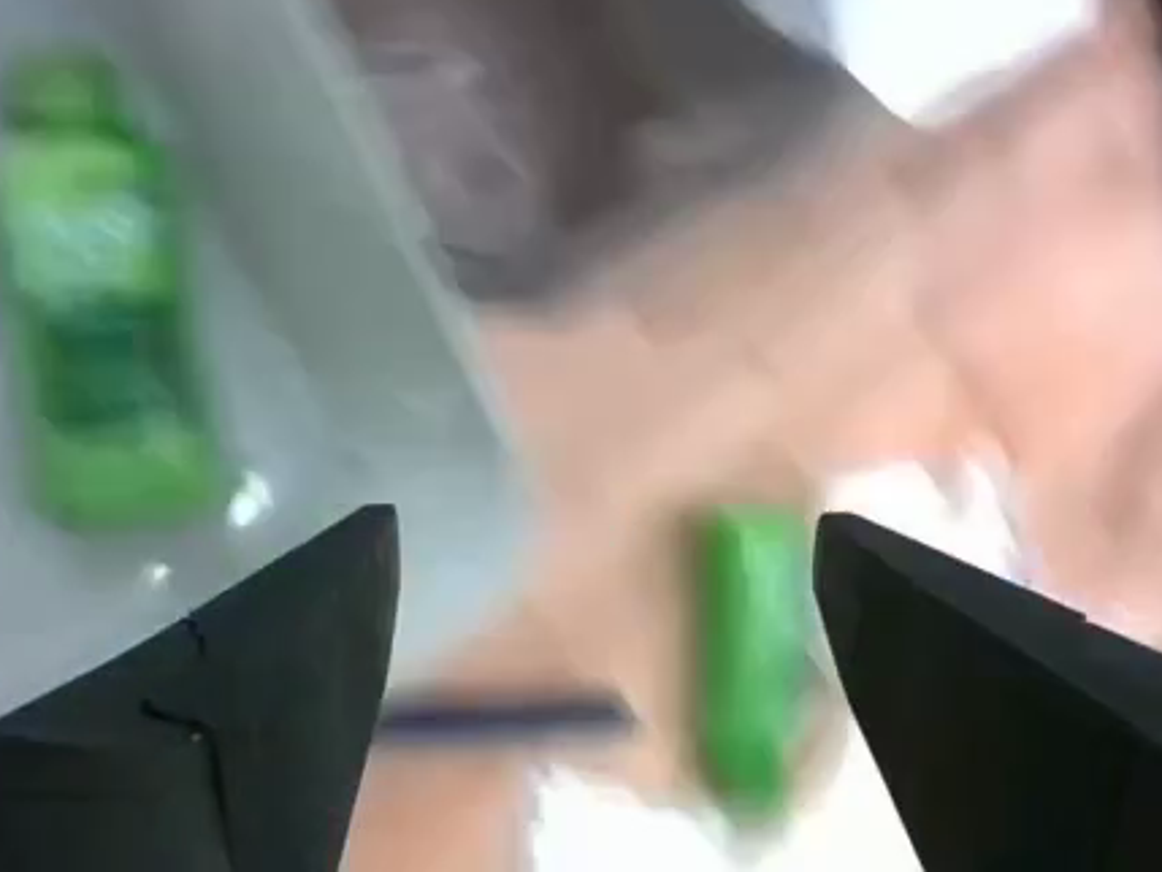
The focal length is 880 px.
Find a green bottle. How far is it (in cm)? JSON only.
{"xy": [90, 304], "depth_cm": 18.6}
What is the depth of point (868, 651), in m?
0.09
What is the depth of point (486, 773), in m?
0.26
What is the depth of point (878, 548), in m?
0.09
